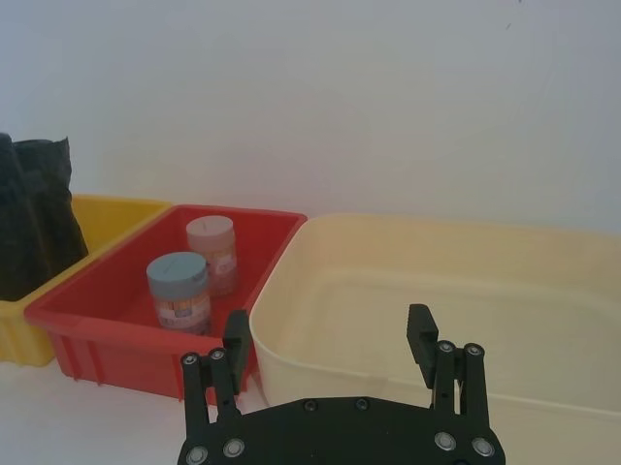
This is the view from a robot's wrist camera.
From where the picture was taken, the point at (x=516, y=414) is about 19.8 centimeters away.
The distance from the camera to the point at (x=580, y=225) comes out to 45.1 centimeters.
The camera sees the point at (x=160, y=222) at a depth of 44.9 centimeters.
